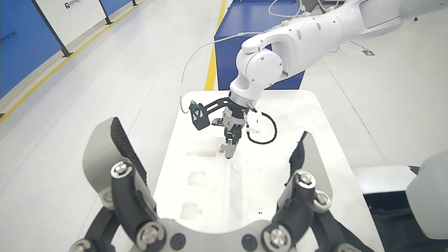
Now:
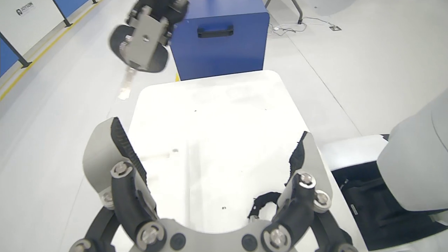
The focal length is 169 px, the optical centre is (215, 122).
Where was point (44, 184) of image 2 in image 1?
[73, 167]
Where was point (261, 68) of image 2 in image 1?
[297, 87]
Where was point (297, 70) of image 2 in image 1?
[326, 90]
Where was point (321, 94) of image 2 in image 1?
[349, 117]
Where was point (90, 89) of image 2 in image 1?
[125, 85]
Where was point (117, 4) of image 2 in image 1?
[155, 9]
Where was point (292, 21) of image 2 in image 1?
hidden
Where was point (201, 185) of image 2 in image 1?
[239, 190]
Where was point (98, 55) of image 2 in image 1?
[134, 55]
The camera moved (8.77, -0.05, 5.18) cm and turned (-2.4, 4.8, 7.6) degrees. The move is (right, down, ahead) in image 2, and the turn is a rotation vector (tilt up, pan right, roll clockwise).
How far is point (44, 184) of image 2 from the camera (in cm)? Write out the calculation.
Match in image 1: (73, 167)
Lens distortion: too large to triangulate
Depth ~ 112.4 cm
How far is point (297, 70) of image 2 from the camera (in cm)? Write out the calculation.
Match in image 1: (326, 90)
Lens distortion: small
Corrected for the turn = (326, 90) rotated by (2.4, -4.8, -7.6) degrees = (302, 71)
Shift in x = 302 - 297 = 5 px, too small to triangulate
Depth ~ 167.1 cm
